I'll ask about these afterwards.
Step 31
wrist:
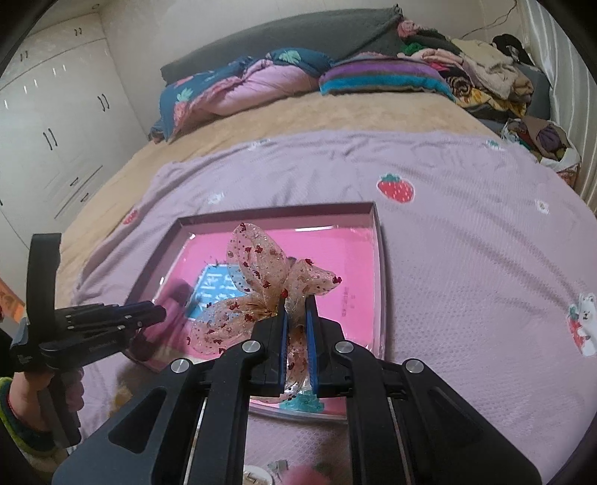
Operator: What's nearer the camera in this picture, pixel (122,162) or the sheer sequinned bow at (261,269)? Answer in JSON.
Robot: {"value": "sheer sequinned bow at (261,269)"}
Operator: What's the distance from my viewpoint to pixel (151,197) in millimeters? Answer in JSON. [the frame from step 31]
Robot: {"value_mm": 470}
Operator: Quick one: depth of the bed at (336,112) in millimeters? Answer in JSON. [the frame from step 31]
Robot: {"value_mm": 652}
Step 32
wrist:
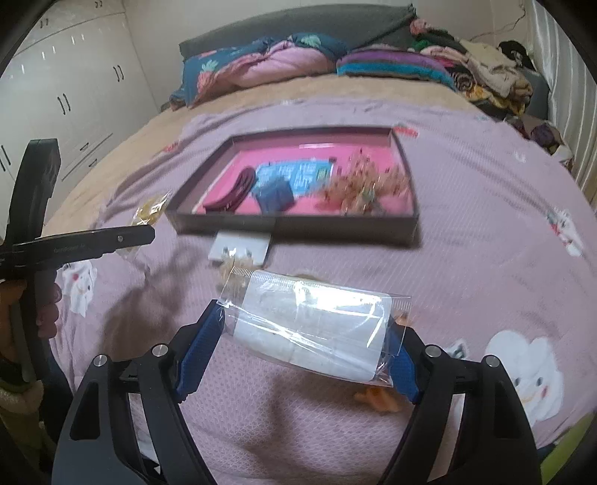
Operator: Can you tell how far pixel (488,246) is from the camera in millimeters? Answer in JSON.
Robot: {"value_mm": 184}
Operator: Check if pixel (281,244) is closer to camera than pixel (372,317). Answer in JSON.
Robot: {"value": false}
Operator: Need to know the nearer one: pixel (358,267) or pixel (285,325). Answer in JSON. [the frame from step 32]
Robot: {"value": "pixel (285,325)"}
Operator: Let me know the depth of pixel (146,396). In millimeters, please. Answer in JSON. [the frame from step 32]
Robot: {"value_mm": 47}
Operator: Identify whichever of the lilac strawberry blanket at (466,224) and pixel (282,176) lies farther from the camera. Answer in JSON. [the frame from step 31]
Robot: {"value": "pixel (282,176)"}
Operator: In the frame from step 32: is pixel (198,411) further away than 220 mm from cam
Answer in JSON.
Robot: {"value": false}
